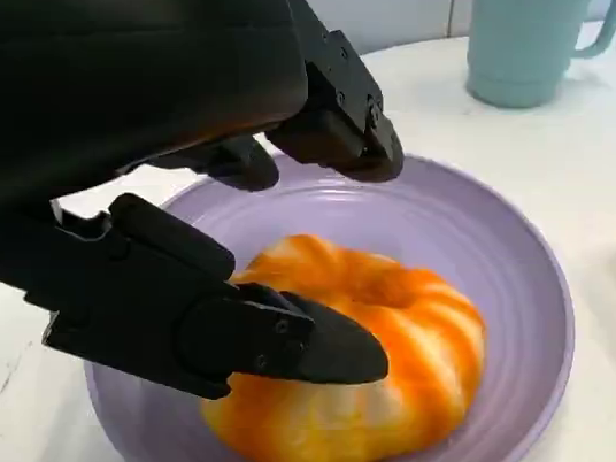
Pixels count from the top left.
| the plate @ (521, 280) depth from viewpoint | 193 mm. |
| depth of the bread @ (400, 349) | 144 mm. |
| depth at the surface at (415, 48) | 416 mm. |
